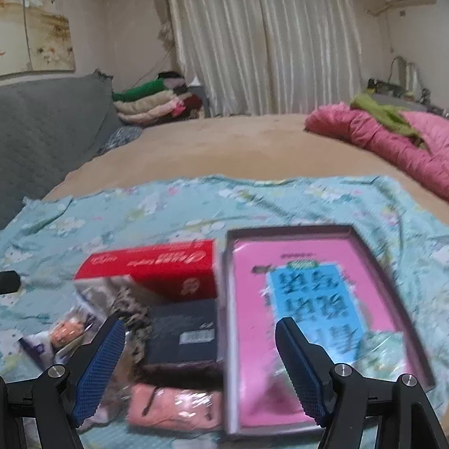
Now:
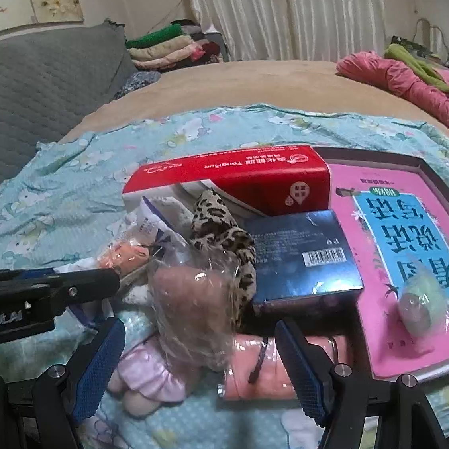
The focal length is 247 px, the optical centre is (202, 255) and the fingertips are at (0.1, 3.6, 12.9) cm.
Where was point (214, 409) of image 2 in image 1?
[127, 431]
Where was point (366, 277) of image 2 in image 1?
[255, 347]
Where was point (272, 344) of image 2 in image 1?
[162, 392]
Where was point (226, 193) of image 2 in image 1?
[140, 285]
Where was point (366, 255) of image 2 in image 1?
[262, 328]
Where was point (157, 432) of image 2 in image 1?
[91, 443]
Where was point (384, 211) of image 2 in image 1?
[295, 285]
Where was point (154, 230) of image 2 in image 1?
[85, 313]
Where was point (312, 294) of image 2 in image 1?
[180, 363]
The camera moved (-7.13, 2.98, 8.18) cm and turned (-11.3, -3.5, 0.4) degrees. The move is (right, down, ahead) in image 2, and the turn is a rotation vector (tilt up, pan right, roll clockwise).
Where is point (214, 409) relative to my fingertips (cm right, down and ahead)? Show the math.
In image 1: (127, 431)
Lens distortion: too large to triangulate
Depth ≈ 15.1 cm
Right of the camera ≈ 0.9 cm
Down from the camera ≈ 11.0 cm
Offset = (right, down, depth) - fingertips = (0.9, 11.0, 15.1) - (0.1, 3.6, 12.9) = (0.8, 7.4, 2.2) cm
Between the fingers? no
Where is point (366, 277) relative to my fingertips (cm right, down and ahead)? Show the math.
In image 1: (255, 347)
Lens distortion: too large to triangulate
Depth ≈ 18.7 cm
Right of the camera ≈ 14.9 cm
Down from the camera ≈ 2.0 cm
Offset = (right, down, depth) - fingertips = (14.9, 2.0, 18.7) - (0.1, 3.6, 12.9) = (14.8, -1.6, 5.8) cm
Between the fingers? no
